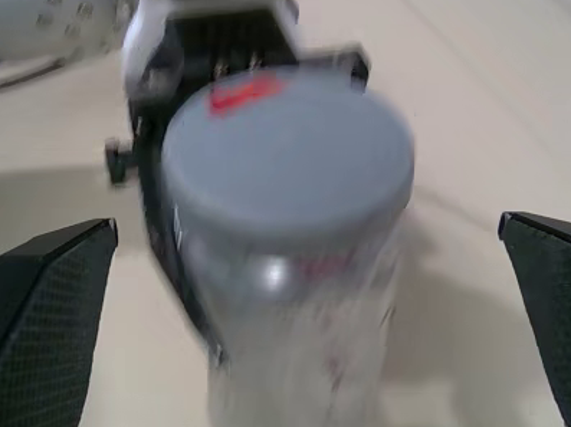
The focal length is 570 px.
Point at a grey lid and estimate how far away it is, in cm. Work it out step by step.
Pixel: (297, 170)
Opposite edges: (163, 161), (413, 161)
Size in pixels = 413 − 163 = 250 px
Actual size ≈ 4.5 cm
Distance = focal length × actual size ÷ size in pixels = 570 × 4.5 ÷ 250 = 10.3 cm
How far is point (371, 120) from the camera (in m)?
0.110
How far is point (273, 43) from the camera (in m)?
0.179
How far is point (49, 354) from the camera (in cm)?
7.3
